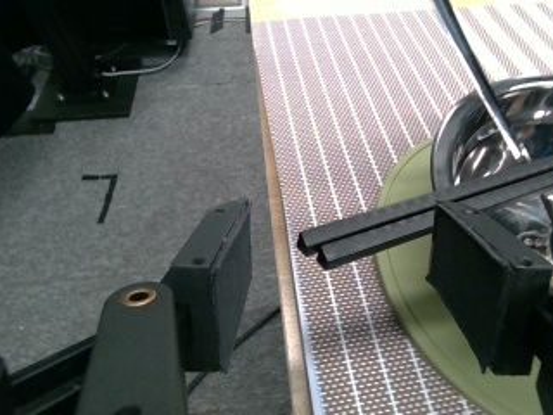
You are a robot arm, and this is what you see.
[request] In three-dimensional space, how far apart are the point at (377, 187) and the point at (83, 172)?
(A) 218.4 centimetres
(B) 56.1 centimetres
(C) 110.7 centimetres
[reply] (C) 110.7 centimetres
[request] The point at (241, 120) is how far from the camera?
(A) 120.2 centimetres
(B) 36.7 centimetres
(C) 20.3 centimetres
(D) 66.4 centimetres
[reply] (A) 120.2 centimetres
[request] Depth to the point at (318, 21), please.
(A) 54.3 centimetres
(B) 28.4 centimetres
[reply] (B) 28.4 centimetres
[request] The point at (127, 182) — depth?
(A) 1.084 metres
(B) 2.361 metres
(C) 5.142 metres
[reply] (A) 1.084 metres
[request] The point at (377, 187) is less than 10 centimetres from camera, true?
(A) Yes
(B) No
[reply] (B) No
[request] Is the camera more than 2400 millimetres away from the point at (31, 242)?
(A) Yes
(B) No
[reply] (B) No
